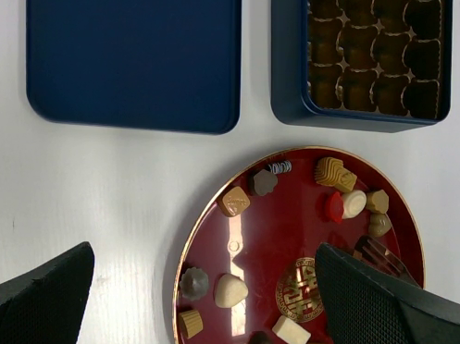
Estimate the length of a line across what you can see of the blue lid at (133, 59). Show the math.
Real size ≈ 19.1 cm
Edges: (27, 59), (240, 59)
Size in pixels = 240 - 27 = 213 px
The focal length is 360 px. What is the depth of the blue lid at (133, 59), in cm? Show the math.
Distance = focal length · real size / size in pixels = 360 · 19.1 / 213 = 32.3 cm
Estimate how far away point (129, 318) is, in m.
0.330
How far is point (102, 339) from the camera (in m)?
0.322
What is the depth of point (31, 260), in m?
0.301
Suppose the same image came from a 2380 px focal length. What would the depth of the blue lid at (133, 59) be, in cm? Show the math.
Distance = focal length · real size / size in pixels = 2380 · 19.1 / 213 = 213.4 cm
